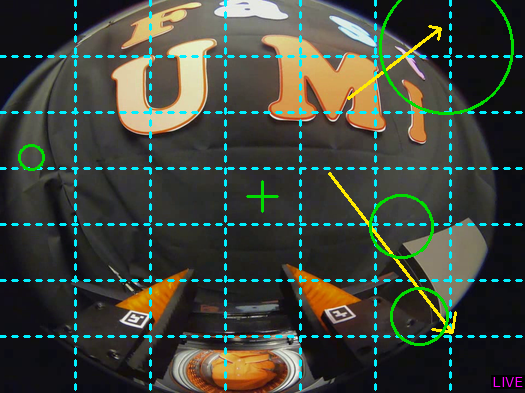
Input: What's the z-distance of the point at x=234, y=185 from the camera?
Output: 0.500m
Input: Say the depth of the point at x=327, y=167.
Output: 0.485m
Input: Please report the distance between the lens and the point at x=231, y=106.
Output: 0.389m
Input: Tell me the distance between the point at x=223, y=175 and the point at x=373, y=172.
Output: 0.473m
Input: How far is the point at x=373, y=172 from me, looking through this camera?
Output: 0.498m
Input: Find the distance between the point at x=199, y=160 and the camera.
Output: 0.457m
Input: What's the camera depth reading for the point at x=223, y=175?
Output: 0.482m
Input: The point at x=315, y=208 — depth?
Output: 0.549m
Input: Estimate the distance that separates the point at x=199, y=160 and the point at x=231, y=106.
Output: 0.188m
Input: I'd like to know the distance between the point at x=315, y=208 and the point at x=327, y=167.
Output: 0.152m
